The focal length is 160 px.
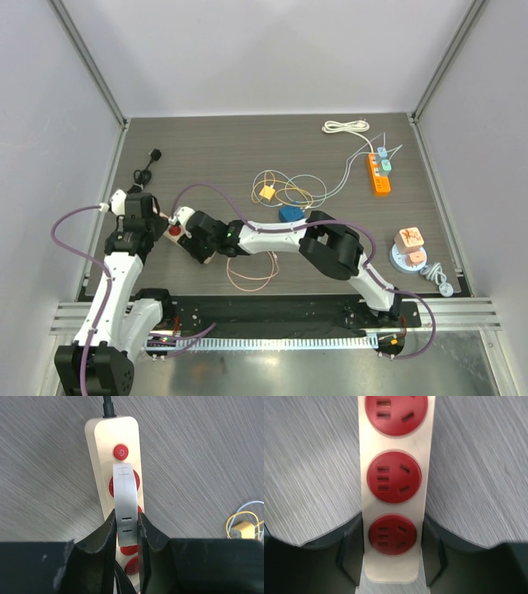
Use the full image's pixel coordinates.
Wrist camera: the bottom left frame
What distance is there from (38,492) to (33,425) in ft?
0.27

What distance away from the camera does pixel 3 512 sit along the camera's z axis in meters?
0.20

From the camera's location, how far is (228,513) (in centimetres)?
36.0

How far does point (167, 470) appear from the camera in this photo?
0.28m

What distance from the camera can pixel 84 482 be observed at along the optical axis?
0.756ft

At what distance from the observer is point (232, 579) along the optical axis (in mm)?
30

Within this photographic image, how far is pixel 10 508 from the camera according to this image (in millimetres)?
201

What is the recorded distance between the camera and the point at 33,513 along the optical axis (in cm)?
21.2

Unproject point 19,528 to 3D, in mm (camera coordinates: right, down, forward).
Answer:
(-147, 43, 209)

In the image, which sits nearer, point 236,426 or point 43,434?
point 43,434

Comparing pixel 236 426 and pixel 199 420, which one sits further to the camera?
pixel 236 426

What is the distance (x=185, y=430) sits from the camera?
0.28 meters

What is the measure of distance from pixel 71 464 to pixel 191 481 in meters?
0.21

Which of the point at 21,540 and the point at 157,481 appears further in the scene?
the point at 157,481

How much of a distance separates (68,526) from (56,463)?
0.09 metres

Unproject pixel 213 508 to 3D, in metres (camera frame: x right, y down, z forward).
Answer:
(0.171, 0.026, 0.340)

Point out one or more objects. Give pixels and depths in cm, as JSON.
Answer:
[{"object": "flat white plastic plug", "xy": [125, 486], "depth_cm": 11.8}, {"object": "red power button", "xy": [120, 452], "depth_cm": 15.8}, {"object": "small yellow cube plug", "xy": [243, 530], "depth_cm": 35.7}, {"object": "dark grey wood-grain table", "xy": [206, 457], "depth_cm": 30.8}, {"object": "cream plastic power strip", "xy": [99, 445], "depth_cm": 14.9}]

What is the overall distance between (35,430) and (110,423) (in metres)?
0.11
